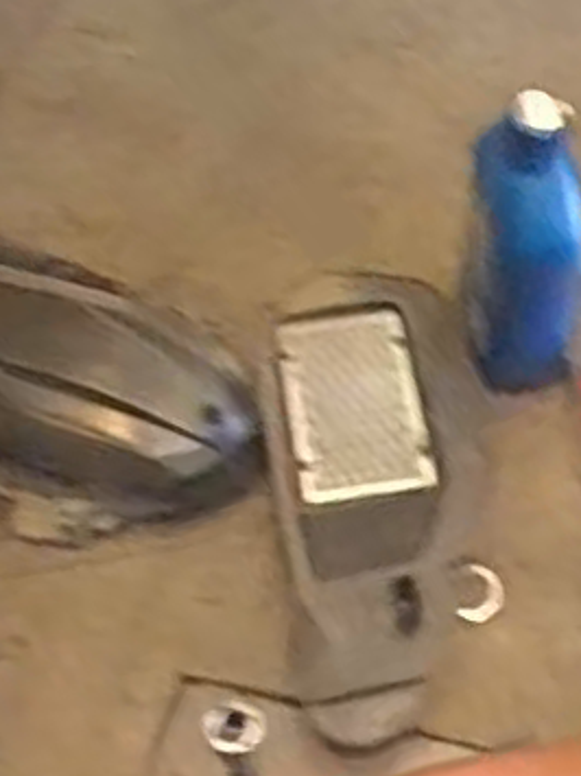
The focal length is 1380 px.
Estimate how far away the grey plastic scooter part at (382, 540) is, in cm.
94.0
